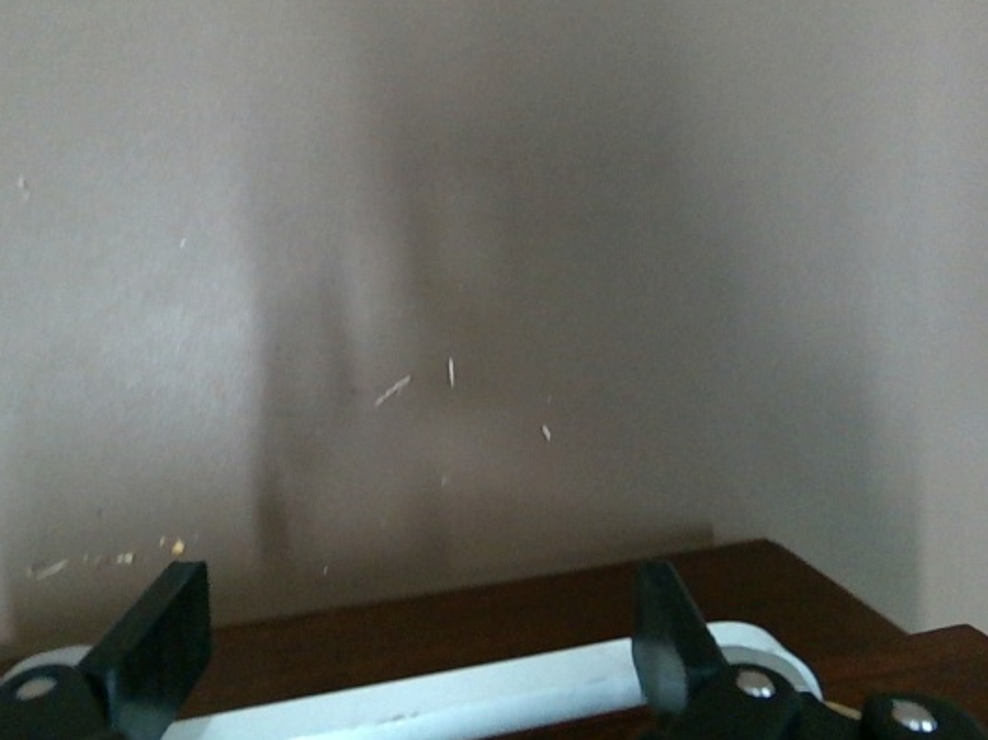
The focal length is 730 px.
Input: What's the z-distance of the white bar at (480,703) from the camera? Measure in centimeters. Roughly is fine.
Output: 17 cm.
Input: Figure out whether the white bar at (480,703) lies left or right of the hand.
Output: Right.
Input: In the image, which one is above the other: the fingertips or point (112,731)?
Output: The fingertips.
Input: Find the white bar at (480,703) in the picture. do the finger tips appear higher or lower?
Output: Higher.
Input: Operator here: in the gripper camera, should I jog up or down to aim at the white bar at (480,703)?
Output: Down.
